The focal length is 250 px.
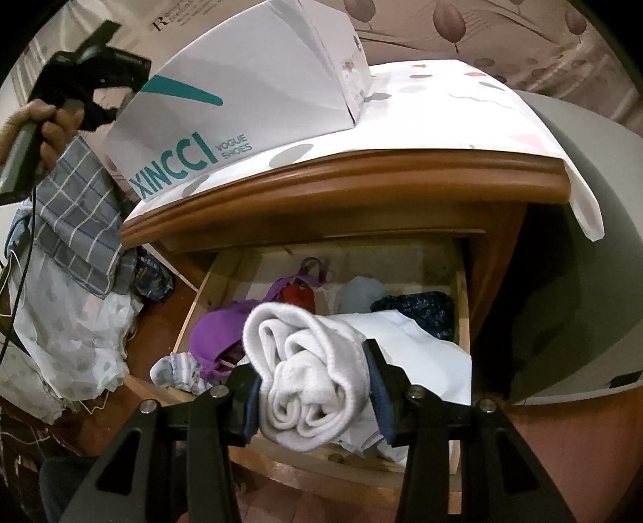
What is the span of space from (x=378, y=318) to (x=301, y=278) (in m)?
0.16

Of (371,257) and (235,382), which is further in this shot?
(371,257)

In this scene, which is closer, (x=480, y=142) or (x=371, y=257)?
(x=480, y=142)

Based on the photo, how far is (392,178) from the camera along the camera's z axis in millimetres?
117

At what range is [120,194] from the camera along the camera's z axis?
31.19 inches

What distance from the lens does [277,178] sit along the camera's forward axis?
0.467ft

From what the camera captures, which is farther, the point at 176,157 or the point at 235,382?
the point at 176,157

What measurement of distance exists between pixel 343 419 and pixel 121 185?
1001 mm

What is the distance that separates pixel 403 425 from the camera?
0.206 ft

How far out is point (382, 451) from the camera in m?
0.15

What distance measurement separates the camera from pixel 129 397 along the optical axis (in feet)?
2.30

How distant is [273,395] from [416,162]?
124 mm

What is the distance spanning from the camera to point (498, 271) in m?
0.18

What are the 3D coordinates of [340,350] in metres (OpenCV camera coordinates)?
(0.009, 0.027, 0.089)

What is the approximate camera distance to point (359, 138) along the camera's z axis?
0.13 m

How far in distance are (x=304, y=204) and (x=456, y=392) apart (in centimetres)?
16.9

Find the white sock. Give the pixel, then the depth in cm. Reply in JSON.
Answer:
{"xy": [306, 369], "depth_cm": 8.4}

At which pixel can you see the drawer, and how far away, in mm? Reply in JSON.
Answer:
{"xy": [462, 298], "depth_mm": 206}

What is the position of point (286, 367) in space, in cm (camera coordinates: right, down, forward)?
(-1.1, 3.3, 8.6)
